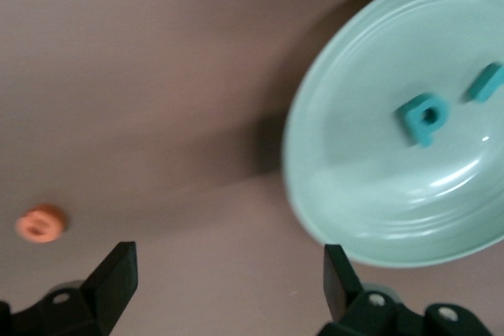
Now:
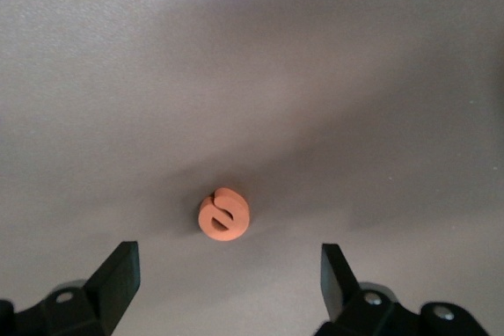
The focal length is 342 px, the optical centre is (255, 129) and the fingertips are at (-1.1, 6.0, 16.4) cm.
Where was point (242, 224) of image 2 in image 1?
[54, 232]
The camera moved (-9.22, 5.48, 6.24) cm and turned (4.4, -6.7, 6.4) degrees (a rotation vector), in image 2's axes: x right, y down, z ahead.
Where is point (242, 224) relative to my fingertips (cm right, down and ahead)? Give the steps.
Same point in image 1: (54, 232)
Lens distortion: small
With the camera's turn undone = (54, 232) rotated by (-4.4, 6.7, -6.4) degrees = (113, 274)
Shift in x = 113 - 242 = -129 px
Pixels from centre = 113 - 255 = -142 px
Depth = (focal length * move right - pixels from centre * move ahead) / shift = (342 * (-9.22) - (-142) * 6.24) / (-129) = (-3153.24 - (-886.08)) / (-129) = -2267.16 / (-129) = 17.6 cm
Right of the camera = (x - centre x) * depth / focal length = (242 - 255) * 17.6 / 342 = -0.7 cm
Down from the camera = (y - centre y) * depth / focal length = (224 - 129) * 17.6 / 342 = 4.9 cm
From the fingertips = (right, down, depth) - fingertips = (-0.7, 4.9, 17.6) - (-1.1, 6.0, 16.4) = (0.4, -1.1, 1.2) cm
Would the fingertips close on that exact spot? maybe
